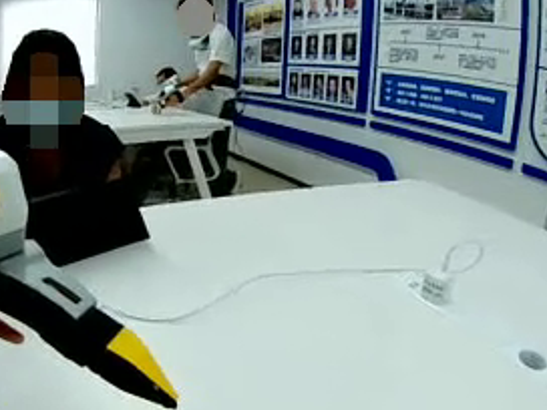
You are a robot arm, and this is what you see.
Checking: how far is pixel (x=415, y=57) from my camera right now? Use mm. Approximately 2547 mm.
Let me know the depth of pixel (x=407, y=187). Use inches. Roughly 44.9 in from the viewpoint.
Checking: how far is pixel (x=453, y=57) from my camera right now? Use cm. It's 229.6 cm away.
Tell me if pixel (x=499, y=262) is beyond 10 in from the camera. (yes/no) Yes.
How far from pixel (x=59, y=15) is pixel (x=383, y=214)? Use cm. Roughly 429.4 cm in a straight line.
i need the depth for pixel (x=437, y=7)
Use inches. It's roughly 90.9 in from the lens.
